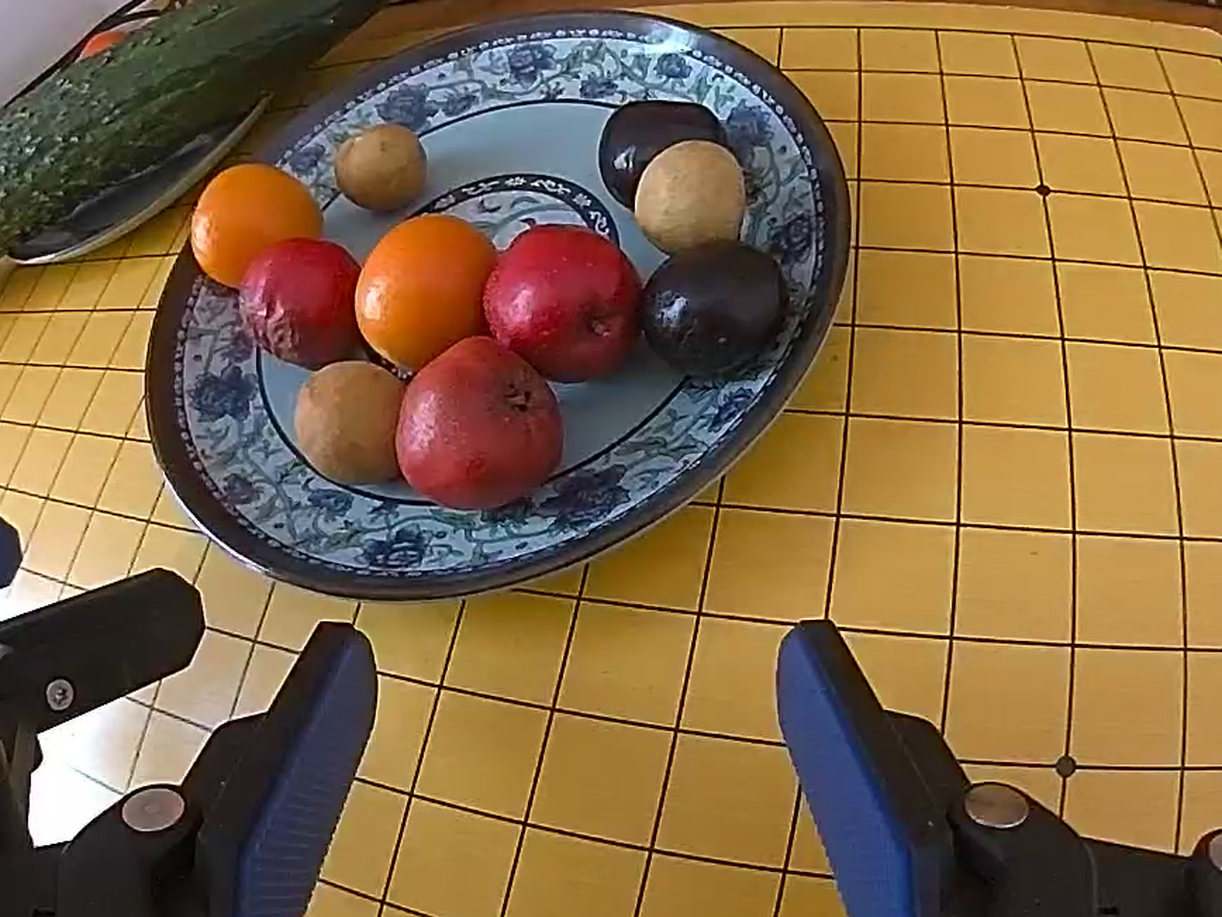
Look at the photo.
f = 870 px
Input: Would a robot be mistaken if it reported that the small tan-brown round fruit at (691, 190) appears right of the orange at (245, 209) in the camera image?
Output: no
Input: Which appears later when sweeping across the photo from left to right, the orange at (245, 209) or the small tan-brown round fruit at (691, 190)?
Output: the small tan-brown round fruit
